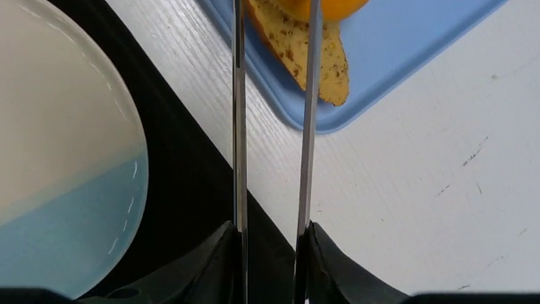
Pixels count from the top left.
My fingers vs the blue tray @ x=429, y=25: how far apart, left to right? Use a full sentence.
The side offset from the fingertips to the blue tray @ x=429, y=25 works out to 4.4 inches to the right.
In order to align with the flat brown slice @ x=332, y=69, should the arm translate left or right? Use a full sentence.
To grasp the flat brown slice @ x=332, y=69, the jaws have to slide right.
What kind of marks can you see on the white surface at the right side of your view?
Small dark scuffs or scratches
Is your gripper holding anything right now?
No, I don't see anything held between my gripper's fingers.
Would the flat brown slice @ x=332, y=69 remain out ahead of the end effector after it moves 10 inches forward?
no
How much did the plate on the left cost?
I can't tell from the photo
